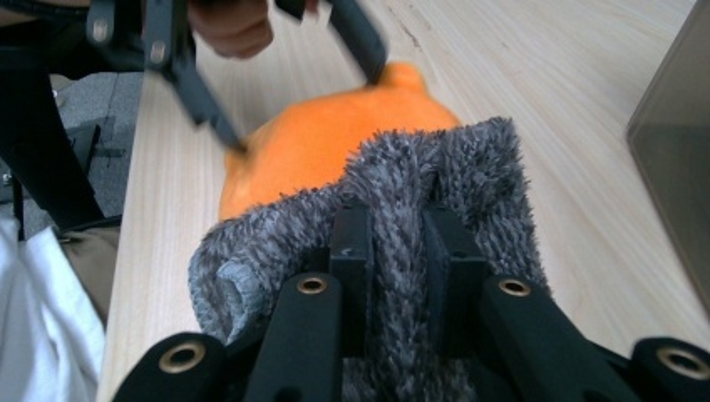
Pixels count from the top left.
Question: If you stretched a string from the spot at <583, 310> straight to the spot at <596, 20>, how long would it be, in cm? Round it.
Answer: 34 cm

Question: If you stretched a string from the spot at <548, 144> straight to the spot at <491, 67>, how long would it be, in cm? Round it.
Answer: 10 cm

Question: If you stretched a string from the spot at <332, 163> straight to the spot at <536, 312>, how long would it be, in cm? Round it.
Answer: 8 cm

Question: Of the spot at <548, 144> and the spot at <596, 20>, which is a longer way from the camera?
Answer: the spot at <596, 20>

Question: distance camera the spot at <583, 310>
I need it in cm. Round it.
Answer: 19 cm

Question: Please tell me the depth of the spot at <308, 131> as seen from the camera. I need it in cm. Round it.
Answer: 14 cm

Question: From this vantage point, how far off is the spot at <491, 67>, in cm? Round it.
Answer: 33 cm

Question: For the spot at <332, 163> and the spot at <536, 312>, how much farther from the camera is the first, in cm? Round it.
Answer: 7 cm

